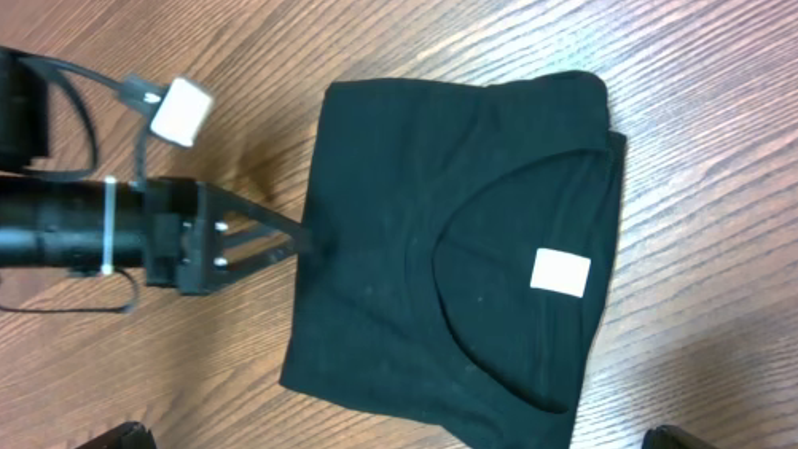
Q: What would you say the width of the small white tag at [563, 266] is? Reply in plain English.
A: The small white tag at [563, 266]: about 35 mm.
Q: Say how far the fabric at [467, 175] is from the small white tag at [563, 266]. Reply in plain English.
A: The distance is about 88 mm.
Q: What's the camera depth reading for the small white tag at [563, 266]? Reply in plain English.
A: Around 343 mm.
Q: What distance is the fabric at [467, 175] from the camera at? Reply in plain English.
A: I'd estimate 352 mm.
